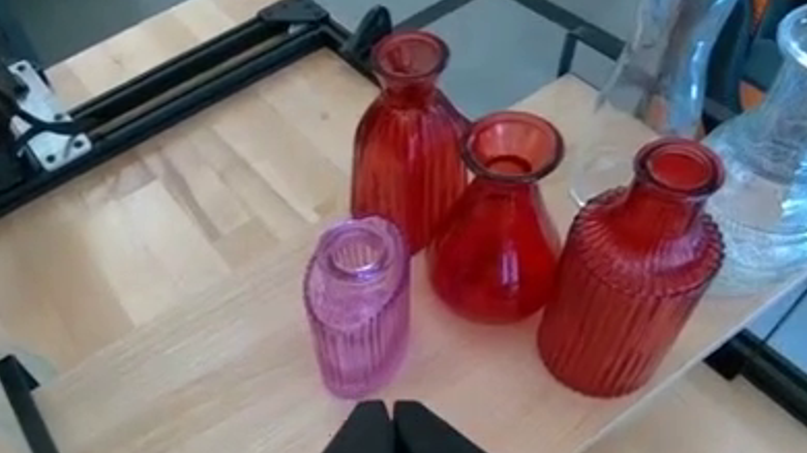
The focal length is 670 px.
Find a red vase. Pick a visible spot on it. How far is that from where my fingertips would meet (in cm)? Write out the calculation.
Where the fingertips would meet: at (376, 437), depth ≈ 10.9 cm
Red vase: at (642, 253), depth ≈ 25.1 cm
Ahead = object depth − fingertip depth = 25.1 − 10.9 = 14.2 cm
Right of the fingertips ≈ 11.4 cm
Down from the fingertips ≈ -4.5 cm
Distance = √(ahead² + right² + down²) = √(14.2² + 11.4² + (-4.5)²) = 18.8 cm
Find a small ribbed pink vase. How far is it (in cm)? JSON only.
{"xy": [359, 274], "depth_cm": 29.2}
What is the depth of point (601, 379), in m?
0.312
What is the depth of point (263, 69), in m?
0.720
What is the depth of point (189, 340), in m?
0.371
